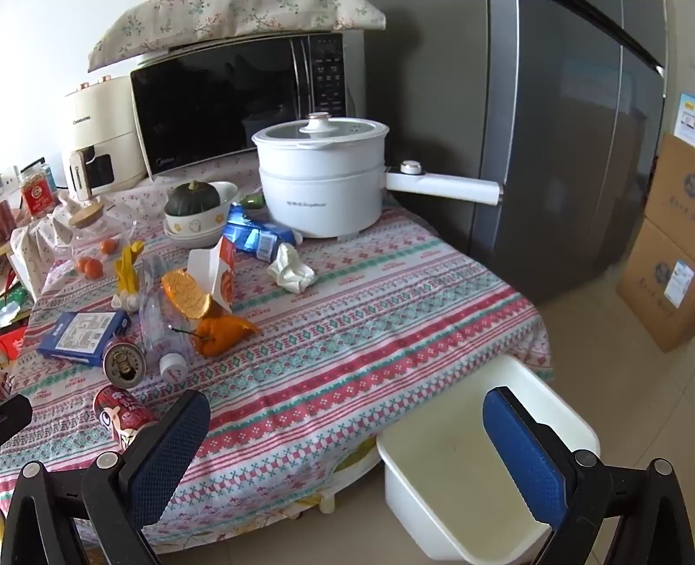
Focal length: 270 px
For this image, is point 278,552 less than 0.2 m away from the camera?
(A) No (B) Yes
(A) No
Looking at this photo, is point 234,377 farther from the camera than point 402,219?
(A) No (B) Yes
(A) No
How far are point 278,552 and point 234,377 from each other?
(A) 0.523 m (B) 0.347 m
(B) 0.347 m
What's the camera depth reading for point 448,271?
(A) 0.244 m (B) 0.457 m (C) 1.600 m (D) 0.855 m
(B) 0.457 m
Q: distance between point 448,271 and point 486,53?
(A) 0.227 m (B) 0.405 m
(B) 0.405 m
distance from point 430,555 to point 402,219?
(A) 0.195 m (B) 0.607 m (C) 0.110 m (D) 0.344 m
(B) 0.607 m
